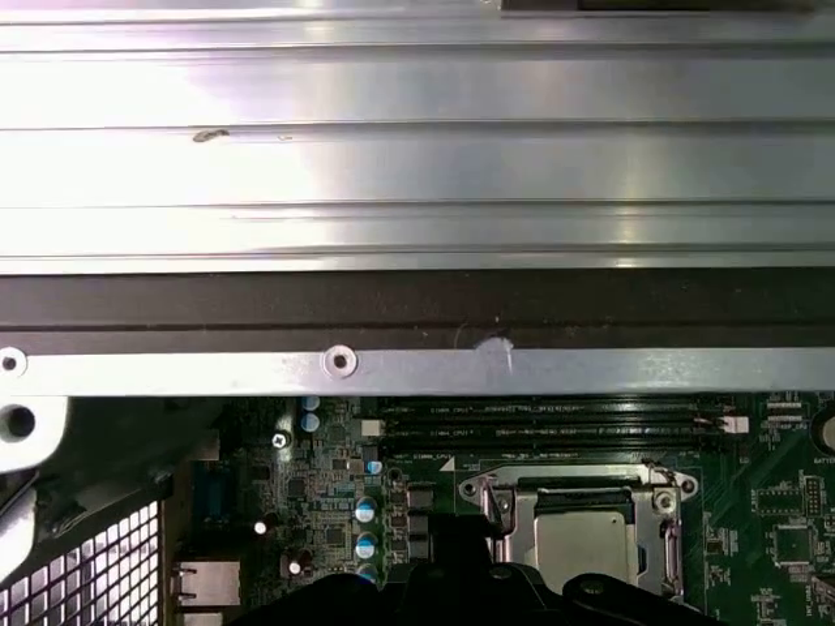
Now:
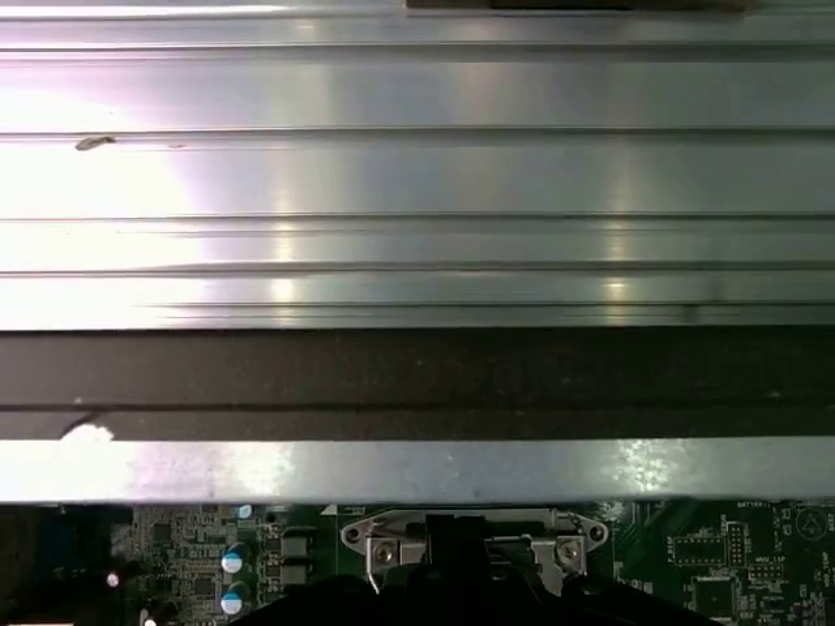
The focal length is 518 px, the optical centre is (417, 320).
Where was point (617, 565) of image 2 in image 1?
[706, 515]
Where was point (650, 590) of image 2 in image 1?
[735, 537]
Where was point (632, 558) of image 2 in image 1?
[719, 509]
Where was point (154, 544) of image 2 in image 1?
[289, 498]
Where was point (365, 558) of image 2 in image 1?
[483, 508]
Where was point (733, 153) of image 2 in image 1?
[800, 142]
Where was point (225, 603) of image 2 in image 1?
[358, 549]
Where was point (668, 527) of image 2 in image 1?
[752, 481]
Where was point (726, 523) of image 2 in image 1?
[803, 477]
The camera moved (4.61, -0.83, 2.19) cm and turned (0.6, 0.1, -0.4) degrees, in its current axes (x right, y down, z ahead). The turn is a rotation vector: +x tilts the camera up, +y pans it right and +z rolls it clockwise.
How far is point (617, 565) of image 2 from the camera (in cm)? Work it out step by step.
In image 1: (706, 515)
Lens distortion: small
Corrected for the turn = (706, 515) rotated by (-0.6, -0.1, 0.4) degrees = (705, 523)
Parallax in x = 705 - 617 = 88 px
Pixels from centre = 705 - 417 = 288 px
Depth = (focal length * move right - pixels from centre * move ahead) / parallax = (518 * 4.61 - 288 * 2.19) / 88 = (2387.98 - 630.72) / 88 = 1757.26 / 88 = 20.0 cm
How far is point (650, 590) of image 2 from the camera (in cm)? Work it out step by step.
In image 1: (735, 537)
Lens distortion: small
Corrected for the turn = (735, 537) rotated by (-0.6, -0.1, 0.4) degrees = (734, 545)
Parallax in x = 734 - 650 = 84 px
Pixels from centre = 734 - 417 = 317 px
Depth = (focal length * move right - pixels from centre * move ahead) / parallax = (518 * 4.61 - 317 * 2.19) / 84 = (2387.98 - 694.23) / 84 = 1693.75 / 84 = 20.2 cm
